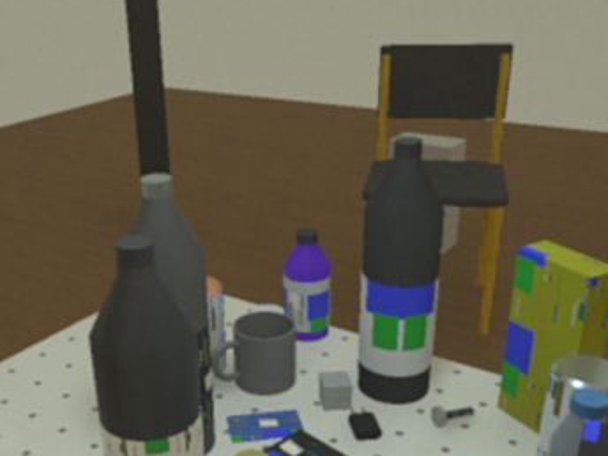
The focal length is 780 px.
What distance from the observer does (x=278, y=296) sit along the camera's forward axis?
2850 mm

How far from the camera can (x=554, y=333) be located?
2.765 ft

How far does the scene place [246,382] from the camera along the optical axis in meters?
0.952

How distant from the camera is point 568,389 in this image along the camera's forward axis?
77.0 cm

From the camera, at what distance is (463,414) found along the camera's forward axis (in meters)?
0.901

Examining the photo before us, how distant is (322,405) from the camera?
3.040 feet

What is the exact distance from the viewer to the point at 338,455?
2.628ft

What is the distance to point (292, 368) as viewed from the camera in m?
0.962
